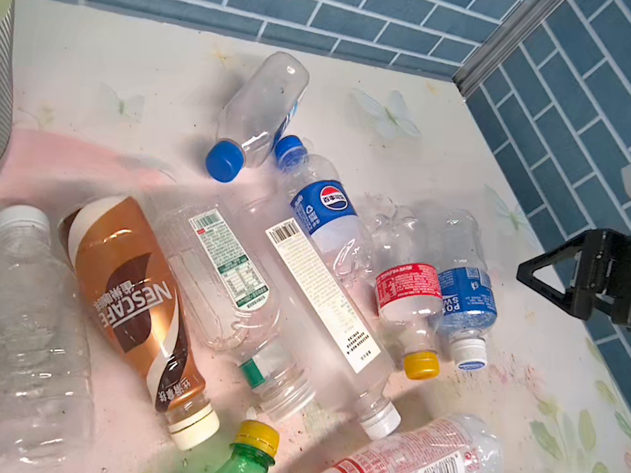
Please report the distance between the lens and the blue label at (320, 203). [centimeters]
39.2 centimeters
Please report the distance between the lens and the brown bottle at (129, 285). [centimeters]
27.3 centimeters
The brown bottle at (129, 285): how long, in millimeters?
163 millimeters
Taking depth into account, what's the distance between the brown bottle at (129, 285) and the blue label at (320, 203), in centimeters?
19.0 centimeters
